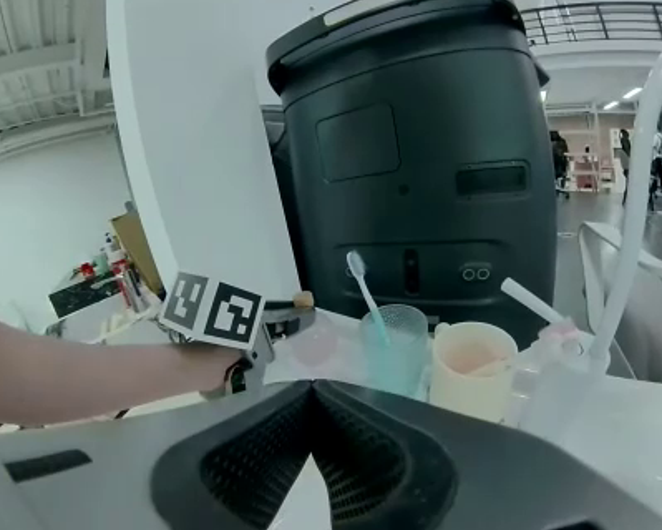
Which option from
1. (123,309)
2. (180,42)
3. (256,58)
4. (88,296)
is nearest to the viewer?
(180,42)

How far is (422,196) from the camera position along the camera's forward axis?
416mm

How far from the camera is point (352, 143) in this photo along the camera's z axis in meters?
0.44

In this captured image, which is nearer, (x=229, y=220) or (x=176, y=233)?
(x=176, y=233)

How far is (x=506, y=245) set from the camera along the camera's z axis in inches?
15.22

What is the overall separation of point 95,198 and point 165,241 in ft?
12.46

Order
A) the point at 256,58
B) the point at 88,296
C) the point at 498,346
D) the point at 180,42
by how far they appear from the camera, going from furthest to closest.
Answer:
the point at 88,296
the point at 256,58
the point at 180,42
the point at 498,346

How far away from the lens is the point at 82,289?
984 mm

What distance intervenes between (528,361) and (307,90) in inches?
22.54

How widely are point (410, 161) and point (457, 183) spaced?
0.282 feet

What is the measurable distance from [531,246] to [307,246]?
453mm

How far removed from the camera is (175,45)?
0.29m

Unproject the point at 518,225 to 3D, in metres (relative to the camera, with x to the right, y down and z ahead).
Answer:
(0.317, -0.066, 0.370)

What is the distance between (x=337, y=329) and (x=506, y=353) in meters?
0.26

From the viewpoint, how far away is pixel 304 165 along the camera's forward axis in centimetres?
50.7

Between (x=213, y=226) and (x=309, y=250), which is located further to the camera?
(x=309, y=250)

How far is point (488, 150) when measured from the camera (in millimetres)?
349

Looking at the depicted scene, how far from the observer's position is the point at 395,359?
281mm

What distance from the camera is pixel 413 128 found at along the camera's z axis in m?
0.38

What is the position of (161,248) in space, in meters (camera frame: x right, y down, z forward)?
(-0.302, -0.029, 0.392)

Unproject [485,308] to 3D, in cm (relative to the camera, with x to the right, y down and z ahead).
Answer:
(29.2, 8.2, 43.4)

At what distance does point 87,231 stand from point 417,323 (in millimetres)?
4115

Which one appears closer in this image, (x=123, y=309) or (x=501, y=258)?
(x=501, y=258)
